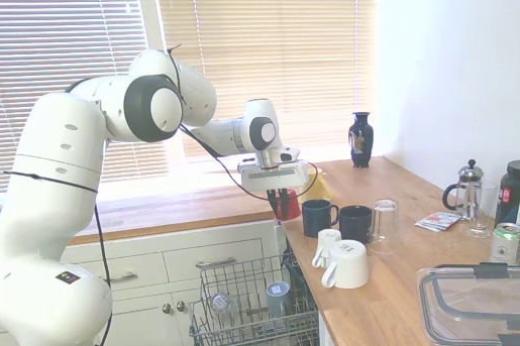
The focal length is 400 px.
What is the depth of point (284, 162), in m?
1.10
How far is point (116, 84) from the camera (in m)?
0.62
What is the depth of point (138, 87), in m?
0.60
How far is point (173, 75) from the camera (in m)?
0.71
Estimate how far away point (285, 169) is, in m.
1.12
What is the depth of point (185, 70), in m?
0.73
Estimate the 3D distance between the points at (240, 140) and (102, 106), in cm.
40.4
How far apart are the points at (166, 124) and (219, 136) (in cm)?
38.4
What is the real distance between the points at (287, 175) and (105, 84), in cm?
57.4
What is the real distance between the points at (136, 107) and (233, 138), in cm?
40.8
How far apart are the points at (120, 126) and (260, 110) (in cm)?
46.4
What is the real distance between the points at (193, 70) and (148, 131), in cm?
20.8
